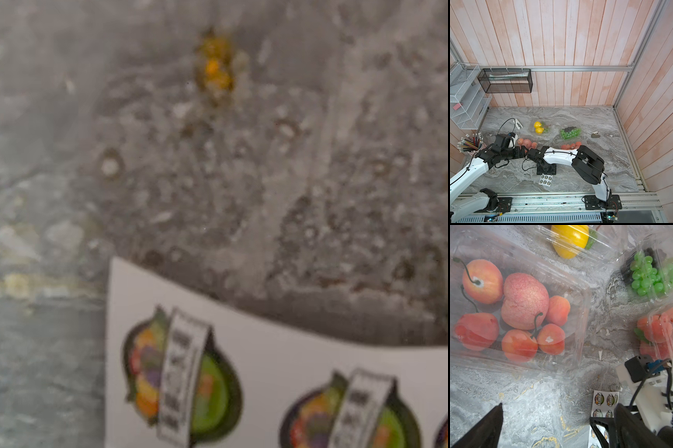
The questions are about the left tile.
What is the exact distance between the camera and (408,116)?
0.202ft

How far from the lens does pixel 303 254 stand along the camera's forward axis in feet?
0.23

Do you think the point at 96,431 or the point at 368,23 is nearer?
the point at 368,23

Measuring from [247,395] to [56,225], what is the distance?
0.112 feet

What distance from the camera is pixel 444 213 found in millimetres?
66

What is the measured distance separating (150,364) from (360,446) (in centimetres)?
3.3

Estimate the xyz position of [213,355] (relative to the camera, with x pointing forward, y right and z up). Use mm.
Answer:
(74, -1, -17)

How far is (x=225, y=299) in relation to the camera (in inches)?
3.02

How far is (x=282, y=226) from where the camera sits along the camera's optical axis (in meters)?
0.07

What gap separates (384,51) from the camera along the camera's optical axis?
5.9cm

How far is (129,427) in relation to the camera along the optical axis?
84 millimetres

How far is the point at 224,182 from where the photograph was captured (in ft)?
0.23

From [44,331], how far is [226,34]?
5.0 cm

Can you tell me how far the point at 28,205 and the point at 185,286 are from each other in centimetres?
2.3

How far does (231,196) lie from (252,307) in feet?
0.05

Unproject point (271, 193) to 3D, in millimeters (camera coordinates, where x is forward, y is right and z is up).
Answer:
(68, 7, 4)

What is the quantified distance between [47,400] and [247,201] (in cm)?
4.8

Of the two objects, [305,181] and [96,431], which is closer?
[305,181]

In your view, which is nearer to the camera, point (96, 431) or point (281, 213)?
point (281, 213)

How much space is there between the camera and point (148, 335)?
77mm

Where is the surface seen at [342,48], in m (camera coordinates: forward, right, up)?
(0.059, 0.014, 0.019)
